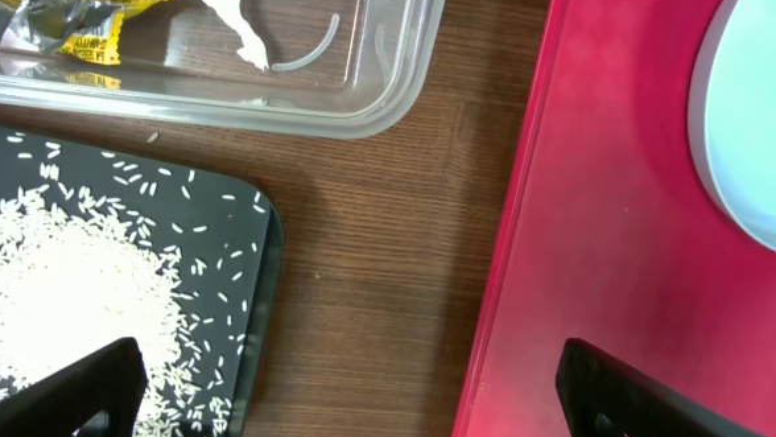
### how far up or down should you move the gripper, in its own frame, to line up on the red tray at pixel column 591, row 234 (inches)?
down 1.7 in

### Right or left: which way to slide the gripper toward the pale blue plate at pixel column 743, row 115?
right

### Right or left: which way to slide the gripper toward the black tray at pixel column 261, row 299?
left

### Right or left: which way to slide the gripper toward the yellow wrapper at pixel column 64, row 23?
left

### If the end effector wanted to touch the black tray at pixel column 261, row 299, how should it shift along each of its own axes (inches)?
left 1.9 in; down 2.8 in; forward 4.4 in

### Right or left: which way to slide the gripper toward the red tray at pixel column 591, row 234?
right

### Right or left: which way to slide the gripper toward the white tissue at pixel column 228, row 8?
left

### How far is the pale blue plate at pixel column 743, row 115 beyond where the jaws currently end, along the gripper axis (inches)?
~5.8 in

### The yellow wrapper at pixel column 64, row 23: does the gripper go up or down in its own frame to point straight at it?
up

